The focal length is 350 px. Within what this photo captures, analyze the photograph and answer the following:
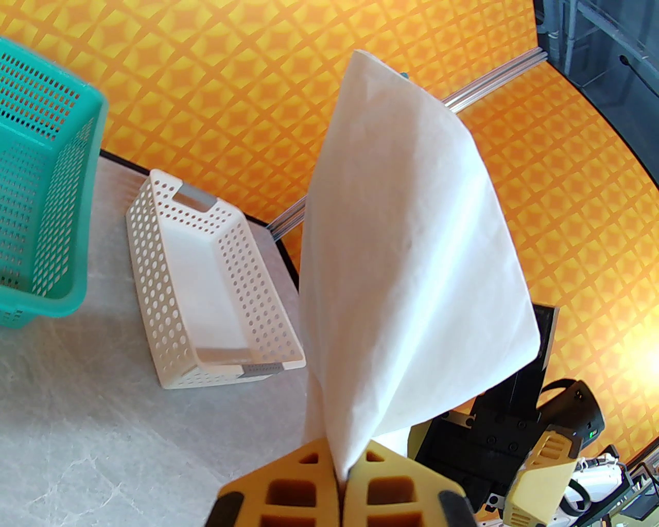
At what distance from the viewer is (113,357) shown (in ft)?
0.982

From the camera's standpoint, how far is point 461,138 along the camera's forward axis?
8.8 centimetres

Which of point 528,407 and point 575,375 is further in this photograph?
point 575,375

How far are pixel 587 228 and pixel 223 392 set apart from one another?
77.6 centimetres

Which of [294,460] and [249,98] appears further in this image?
[249,98]

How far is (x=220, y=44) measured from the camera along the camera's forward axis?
1.364ft

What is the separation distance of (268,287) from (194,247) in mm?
145

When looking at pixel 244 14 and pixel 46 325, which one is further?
pixel 244 14

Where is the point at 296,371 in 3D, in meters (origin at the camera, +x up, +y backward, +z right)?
(-0.171, -0.596, -0.064)

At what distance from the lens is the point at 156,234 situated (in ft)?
1.209

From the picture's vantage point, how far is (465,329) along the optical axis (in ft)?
0.313

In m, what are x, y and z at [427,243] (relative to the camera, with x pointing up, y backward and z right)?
(0.008, -0.084, 0.023)

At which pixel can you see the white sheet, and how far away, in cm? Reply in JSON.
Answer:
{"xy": [407, 258], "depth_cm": 8.3}

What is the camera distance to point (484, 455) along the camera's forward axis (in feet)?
0.588

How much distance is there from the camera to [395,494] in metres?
0.070

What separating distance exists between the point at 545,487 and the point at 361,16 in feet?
2.154

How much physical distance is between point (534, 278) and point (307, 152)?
22.45 inches

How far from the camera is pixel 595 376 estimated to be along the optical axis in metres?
0.547
